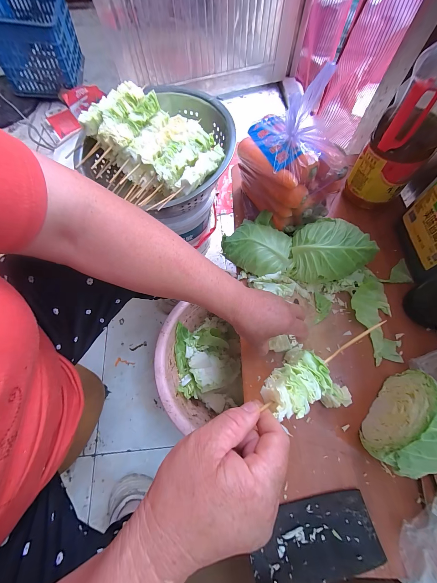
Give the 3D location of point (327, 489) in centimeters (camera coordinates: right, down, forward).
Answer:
(15.6, 28.4, 31.9)

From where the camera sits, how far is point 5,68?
961 mm

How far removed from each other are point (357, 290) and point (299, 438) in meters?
0.278

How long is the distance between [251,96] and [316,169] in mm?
1065

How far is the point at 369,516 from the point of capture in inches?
11.90

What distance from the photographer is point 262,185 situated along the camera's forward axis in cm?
45.5

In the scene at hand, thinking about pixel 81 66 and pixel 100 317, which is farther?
pixel 81 66

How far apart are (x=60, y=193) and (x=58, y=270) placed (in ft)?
0.481

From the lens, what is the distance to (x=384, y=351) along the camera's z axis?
383mm

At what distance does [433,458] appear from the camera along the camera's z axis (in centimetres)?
24.5

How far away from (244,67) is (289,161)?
1016mm

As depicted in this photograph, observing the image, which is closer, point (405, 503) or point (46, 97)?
point (405, 503)

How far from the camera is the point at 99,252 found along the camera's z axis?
0.713 ft

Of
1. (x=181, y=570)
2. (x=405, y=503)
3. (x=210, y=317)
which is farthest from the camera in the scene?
(x=210, y=317)

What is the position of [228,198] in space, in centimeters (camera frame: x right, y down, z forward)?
(3.7, -36.1, 87.1)

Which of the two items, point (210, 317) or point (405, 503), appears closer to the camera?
point (405, 503)

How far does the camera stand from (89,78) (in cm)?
124.7

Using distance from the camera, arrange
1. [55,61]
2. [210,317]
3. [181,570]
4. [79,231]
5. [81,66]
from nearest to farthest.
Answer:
[181,570], [79,231], [210,317], [55,61], [81,66]

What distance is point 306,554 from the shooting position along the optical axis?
0.967 feet

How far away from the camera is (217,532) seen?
13.1 centimetres

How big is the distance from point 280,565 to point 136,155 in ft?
2.344

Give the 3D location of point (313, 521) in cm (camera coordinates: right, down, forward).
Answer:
(13.0, 31.5, 30.5)

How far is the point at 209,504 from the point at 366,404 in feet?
1.098
